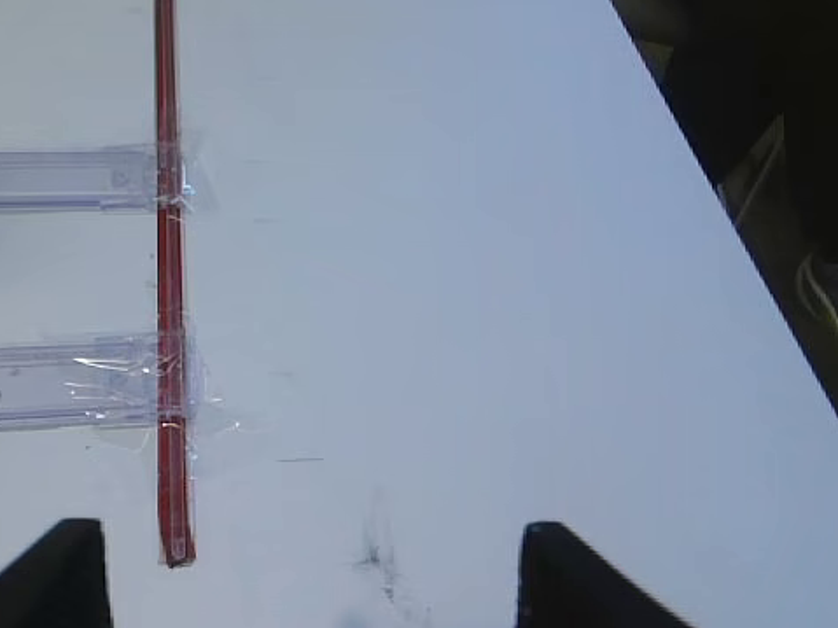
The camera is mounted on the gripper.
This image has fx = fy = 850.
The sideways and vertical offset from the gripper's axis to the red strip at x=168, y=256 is 63mm left and 26mm down.
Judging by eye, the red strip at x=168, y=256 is 377mm from the camera.
